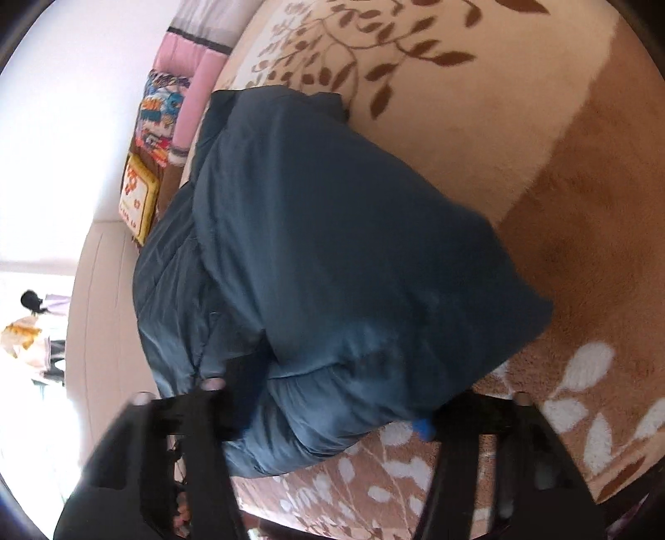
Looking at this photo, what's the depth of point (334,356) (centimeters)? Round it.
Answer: Approximately 9 cm
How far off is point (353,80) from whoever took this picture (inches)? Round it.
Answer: Approximately 6 in
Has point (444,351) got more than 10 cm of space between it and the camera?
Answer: No
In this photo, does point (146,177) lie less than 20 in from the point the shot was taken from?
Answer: No
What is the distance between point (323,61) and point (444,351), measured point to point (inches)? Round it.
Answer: Approximately 9 in
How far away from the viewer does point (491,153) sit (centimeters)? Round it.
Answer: Approximately 8 cm
